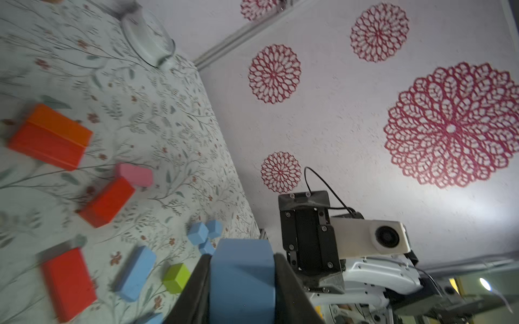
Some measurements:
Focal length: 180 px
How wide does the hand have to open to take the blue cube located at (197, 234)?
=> About 1.7 inches.
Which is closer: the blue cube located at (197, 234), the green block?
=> The green block is the nearer one.
